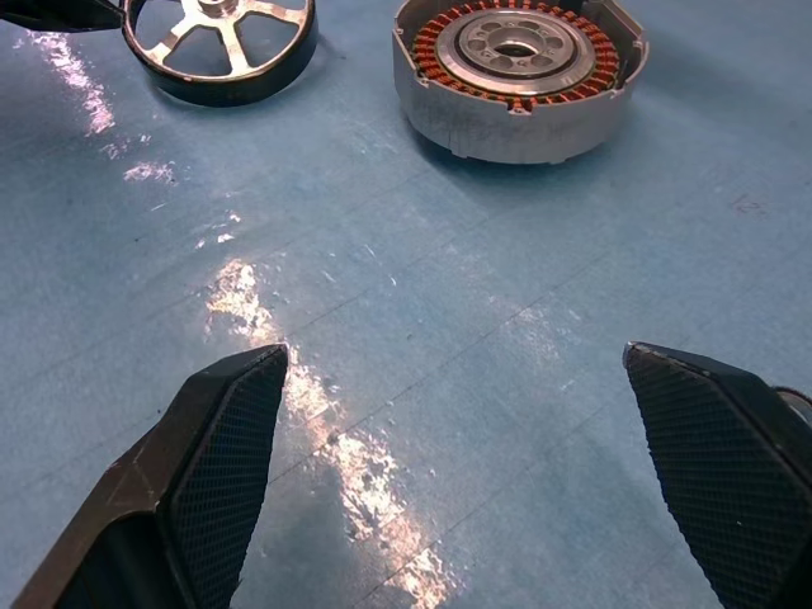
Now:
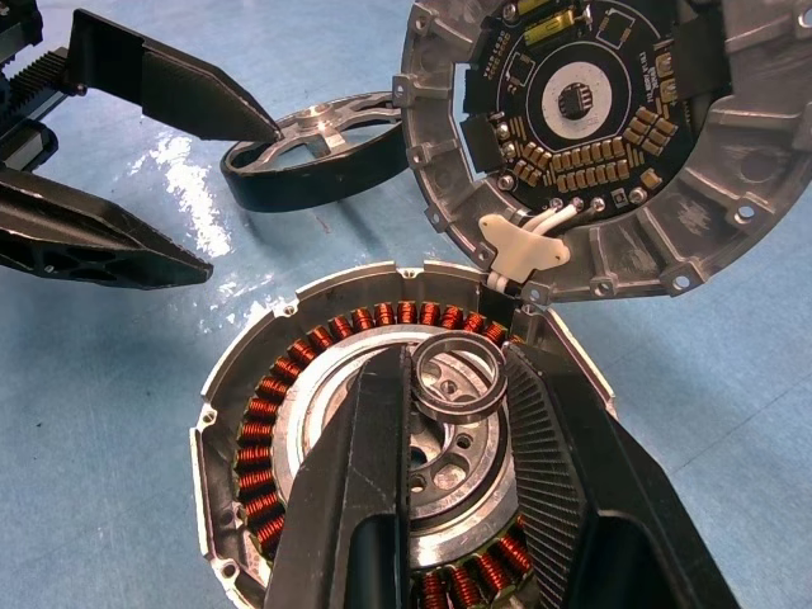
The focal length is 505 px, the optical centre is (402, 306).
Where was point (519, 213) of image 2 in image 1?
out of view
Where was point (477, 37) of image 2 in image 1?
out of view
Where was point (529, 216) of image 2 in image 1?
out of view
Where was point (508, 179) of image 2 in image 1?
out of view
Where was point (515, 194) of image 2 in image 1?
out of view
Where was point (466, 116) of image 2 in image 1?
out of view
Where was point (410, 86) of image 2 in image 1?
out of view
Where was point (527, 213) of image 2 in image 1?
out of view
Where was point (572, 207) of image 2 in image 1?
out of view
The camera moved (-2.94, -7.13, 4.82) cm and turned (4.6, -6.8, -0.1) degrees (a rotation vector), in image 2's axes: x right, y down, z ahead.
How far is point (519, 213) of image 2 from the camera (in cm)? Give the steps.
In image 1: out of view, so can't triangulate
Depth: about 13.0 cm
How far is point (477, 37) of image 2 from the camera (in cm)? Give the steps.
In image 1: out of view, so can't triangulate
Depth: about 11.8 cm
